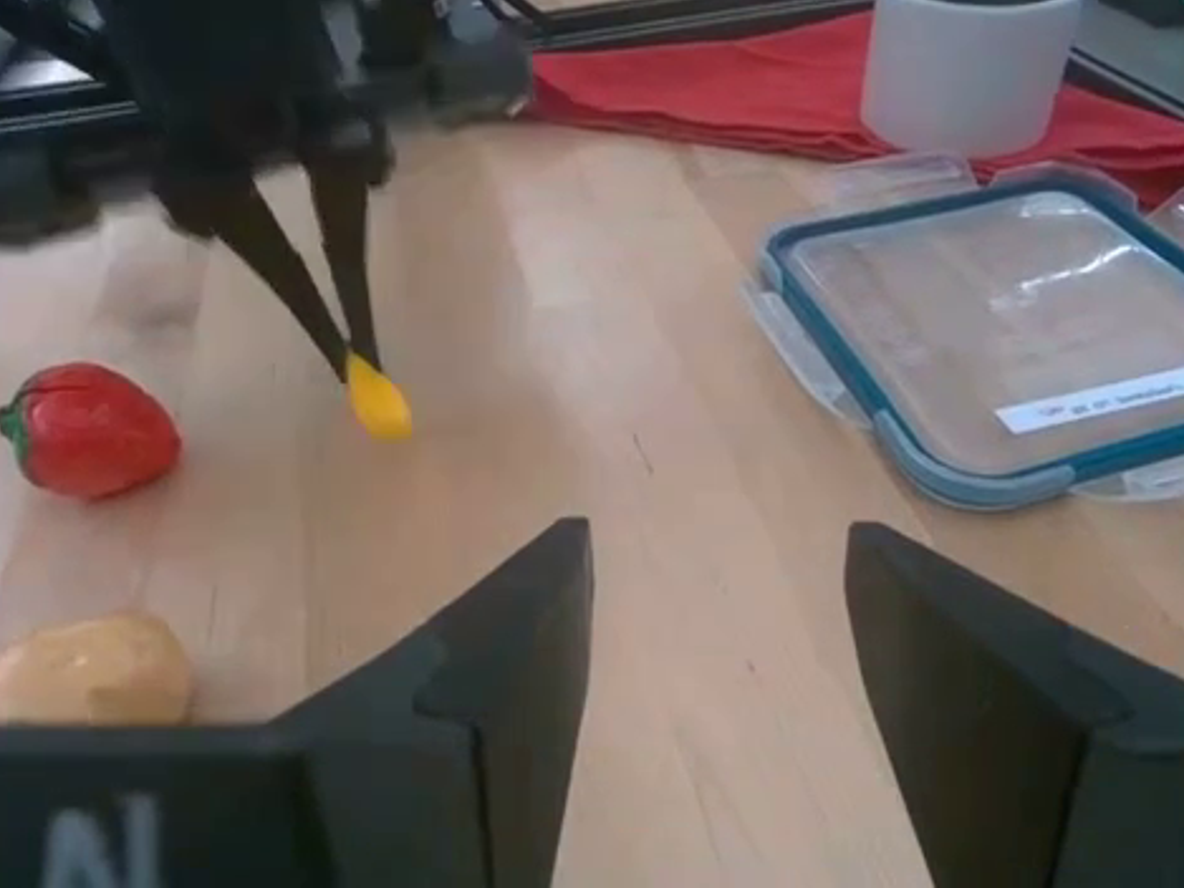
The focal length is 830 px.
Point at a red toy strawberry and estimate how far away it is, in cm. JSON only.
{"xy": [89, 430], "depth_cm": 26.4}
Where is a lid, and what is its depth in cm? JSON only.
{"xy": [1038, 341], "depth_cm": 31.1}
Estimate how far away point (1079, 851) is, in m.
0.061
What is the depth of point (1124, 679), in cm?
6.4
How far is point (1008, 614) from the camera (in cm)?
7.6
